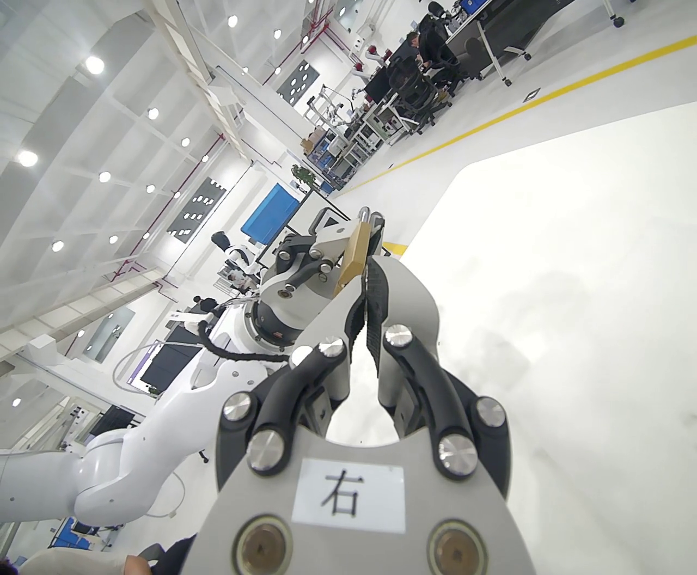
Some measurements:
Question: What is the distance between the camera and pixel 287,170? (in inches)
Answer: About 253.9 in.

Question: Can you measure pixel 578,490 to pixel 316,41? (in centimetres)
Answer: About 823.7 cm.

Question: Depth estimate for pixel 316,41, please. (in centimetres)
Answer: About 600.2 cm.

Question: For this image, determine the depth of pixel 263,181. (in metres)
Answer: About 6.372 m.

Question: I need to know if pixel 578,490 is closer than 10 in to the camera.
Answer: Yes.

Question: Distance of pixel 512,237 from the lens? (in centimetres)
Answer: About 32.3 cm.

